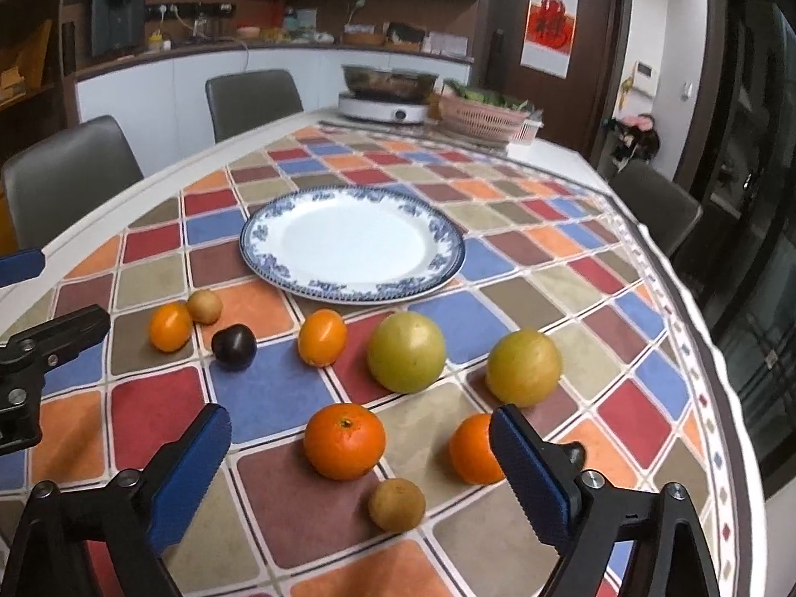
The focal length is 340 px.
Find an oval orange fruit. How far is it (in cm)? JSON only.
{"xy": [343, 440], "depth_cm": 15.1}
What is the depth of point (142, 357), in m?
0.21
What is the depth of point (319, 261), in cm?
30.3
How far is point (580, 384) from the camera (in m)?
0.22
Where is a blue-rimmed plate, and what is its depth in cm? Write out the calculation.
Position in the image: (334, 244)
Endpoints: (240, 244), (463, 244)
Span in pixels = 463 − 240 = 223 px
Real span ≈ 21.3 cm
Distance from the camera = focal length × real span ÷ span in pixels = 340 × 21.3 ÷ 223 = 32.5 cm
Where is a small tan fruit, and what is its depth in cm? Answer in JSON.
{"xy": [396, 505], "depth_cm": 13.7}
